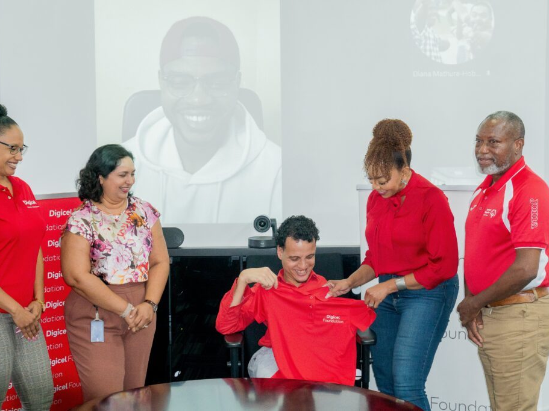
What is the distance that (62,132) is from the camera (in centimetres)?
368

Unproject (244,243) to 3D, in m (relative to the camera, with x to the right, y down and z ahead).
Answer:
(-0.20, 0.25, 3.65)

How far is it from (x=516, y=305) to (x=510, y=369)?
26 centimetres

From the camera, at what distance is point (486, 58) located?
344 centimetres

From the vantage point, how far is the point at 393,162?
8.04ft

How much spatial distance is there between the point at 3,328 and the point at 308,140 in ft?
6.84

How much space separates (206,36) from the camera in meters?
3.59

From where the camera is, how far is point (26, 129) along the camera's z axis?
368cm

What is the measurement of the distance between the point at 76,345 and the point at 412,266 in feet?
4.89

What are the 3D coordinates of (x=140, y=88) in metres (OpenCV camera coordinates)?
(-0.87, -0.76, 3.62)

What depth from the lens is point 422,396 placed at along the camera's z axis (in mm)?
2366

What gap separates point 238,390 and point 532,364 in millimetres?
1204

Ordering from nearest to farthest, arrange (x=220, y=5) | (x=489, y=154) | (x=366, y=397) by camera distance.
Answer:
(x=366, y=397) < (x=489, y=154) < (x=220, y=5)

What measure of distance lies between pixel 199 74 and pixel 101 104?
2.19ft

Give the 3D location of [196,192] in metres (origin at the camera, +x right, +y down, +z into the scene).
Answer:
(-0.50, -0.08, 3.63)

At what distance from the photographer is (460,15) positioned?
3.45 m

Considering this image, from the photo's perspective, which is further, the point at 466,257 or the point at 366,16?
the point at 366,16

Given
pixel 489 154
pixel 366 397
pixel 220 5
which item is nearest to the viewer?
pixel 366 397

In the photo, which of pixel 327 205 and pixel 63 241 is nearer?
pixel 63 241

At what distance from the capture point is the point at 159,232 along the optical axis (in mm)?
2640

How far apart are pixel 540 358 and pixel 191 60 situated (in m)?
2.61

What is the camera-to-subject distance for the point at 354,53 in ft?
11.5

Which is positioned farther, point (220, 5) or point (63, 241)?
point (220, 5)
